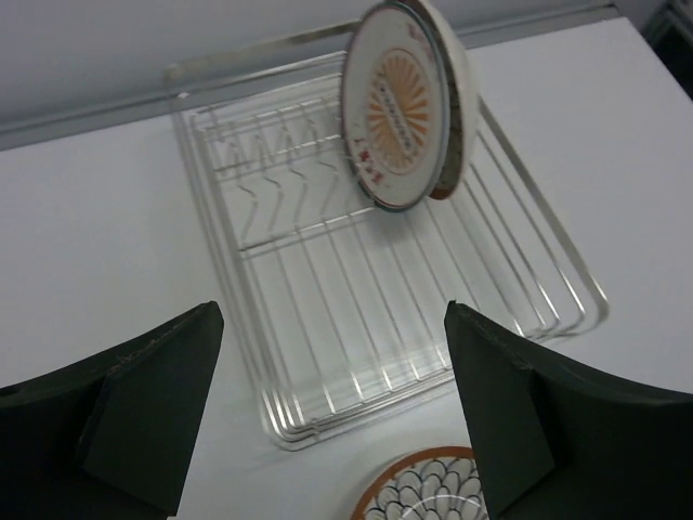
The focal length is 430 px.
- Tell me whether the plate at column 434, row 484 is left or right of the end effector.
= right
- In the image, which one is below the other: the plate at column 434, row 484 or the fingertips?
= the plate at column 434, row 484
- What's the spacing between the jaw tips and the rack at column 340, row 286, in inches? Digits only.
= 12.5
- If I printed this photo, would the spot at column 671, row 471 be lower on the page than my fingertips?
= yes
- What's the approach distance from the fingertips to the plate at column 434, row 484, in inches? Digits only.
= 0.3
